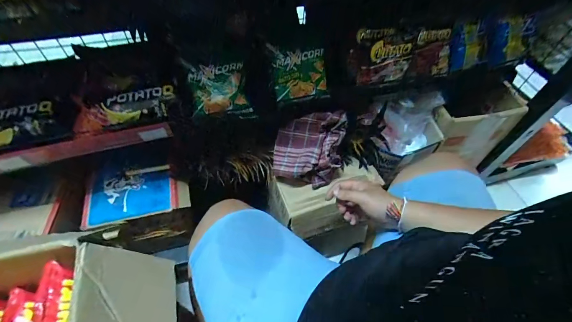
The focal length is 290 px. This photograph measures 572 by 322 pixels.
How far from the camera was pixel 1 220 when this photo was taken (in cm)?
61.3

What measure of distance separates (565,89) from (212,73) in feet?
2.795

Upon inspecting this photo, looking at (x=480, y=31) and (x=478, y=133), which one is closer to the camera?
(x=480, y=31)

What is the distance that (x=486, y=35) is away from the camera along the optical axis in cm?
67.8

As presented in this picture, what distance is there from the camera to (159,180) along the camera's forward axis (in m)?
0.680

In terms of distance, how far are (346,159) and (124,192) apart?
0.529m

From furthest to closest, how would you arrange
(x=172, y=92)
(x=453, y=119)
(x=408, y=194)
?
(x=453, y=119), (x=408, y=194), (x=172, y=92)

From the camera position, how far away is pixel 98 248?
0.391 metres

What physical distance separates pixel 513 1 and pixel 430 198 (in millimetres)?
495

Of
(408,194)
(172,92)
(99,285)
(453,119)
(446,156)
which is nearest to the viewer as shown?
(99,285)

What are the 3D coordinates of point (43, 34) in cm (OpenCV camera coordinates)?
(-32.1, -16.8, 38.2)

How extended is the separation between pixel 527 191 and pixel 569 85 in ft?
2.104

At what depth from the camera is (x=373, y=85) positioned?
2.075 feet

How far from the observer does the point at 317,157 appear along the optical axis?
61.9cm

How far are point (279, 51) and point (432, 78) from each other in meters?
0.371

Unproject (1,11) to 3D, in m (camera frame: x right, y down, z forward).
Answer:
(-0.350, -0.184, 0.356)

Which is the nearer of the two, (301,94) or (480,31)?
(301,94)

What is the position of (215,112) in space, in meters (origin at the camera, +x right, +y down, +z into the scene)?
(-0.143, -0.098, 0.582)

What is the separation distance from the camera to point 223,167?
67.4cm

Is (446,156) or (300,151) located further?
(446,156)

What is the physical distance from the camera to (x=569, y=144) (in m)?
1.092

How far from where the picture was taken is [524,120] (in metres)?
0.788

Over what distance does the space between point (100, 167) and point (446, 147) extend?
908 mm
